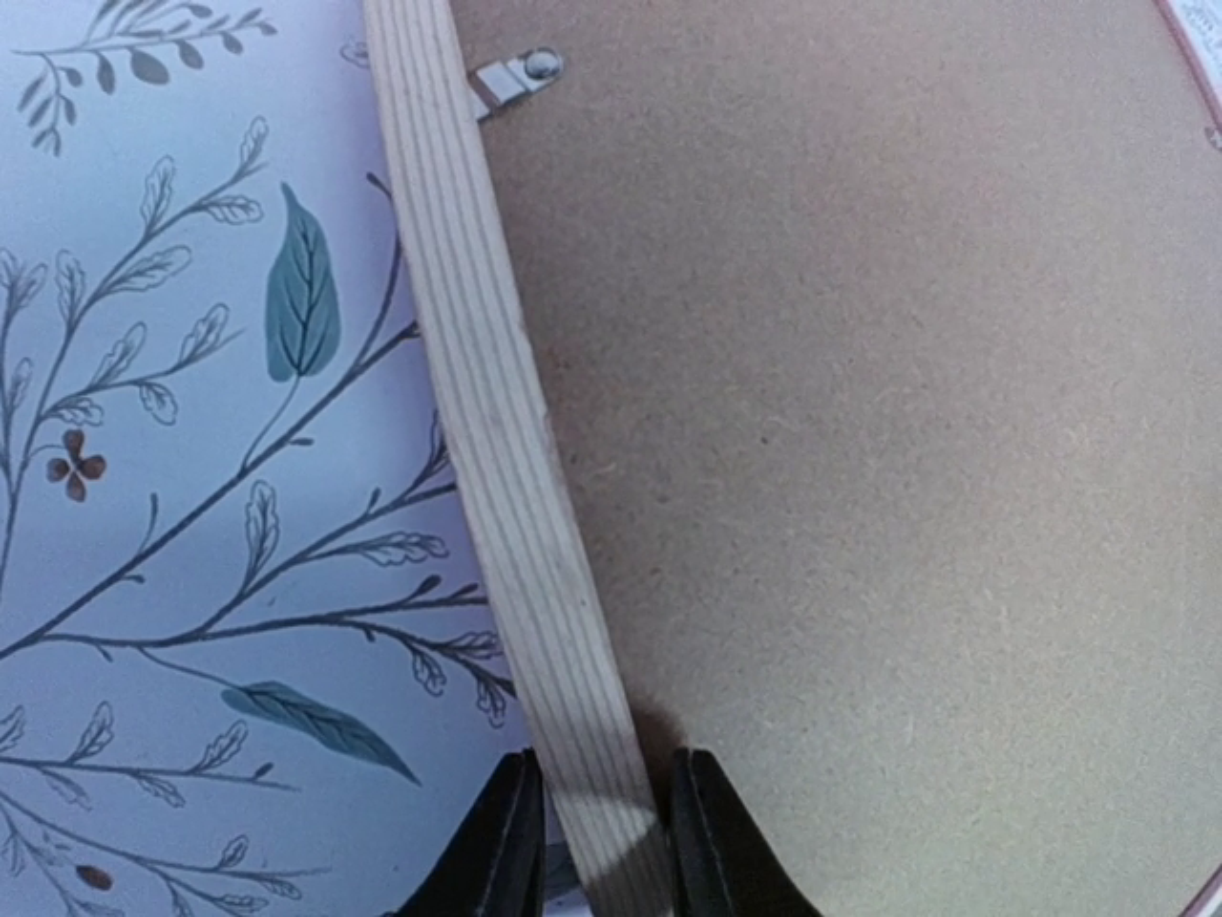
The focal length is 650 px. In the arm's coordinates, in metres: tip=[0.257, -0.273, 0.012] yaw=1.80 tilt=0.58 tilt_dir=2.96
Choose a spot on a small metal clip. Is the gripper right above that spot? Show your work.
Small metal clip: pixel (503, 85)
Spot straight below the gripper: (607, 778)
Error right in the picture ≈ -0.017 m
Error up in the picture ≈ 0.117 m
Picture right, in the arm's axes = (cos(yaw), sin(yaw)) = (cos(1.80), sin(1.80)) = (-0.227, 0.974)
Picture up, in the arm's axes = (-sin(yaw), cos(yaw)) = (-0.974, -0.227)
Move = error right * picture right + error up * picture up = -0.017 * (-0.227, 0.974) + 0.117 * (-0.974, -0.227) = (-0.110, -0.043) m
Target = tip + move = (0.257, -0.273) + (-0.110, -0.043) = (0.147, -0.316) m
Length of the move = sqrt((-0.110)^2 + (-0.043)^2) = 0.118 m
Lined up (within 0.02 m)? 0.118 >= 0.02, so no
